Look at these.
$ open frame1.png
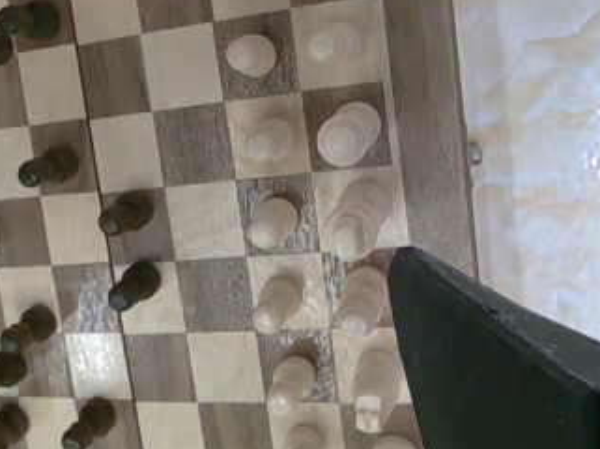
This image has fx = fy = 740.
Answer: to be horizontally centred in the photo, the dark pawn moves right.
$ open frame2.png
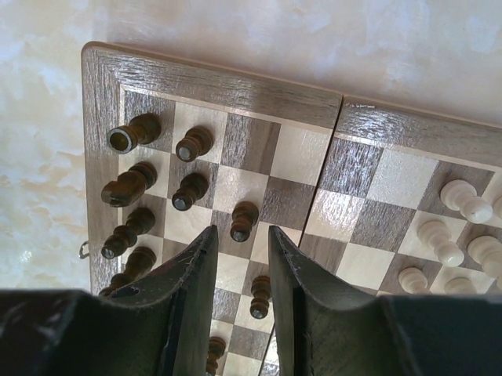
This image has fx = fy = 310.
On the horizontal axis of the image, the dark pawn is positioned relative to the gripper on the left.
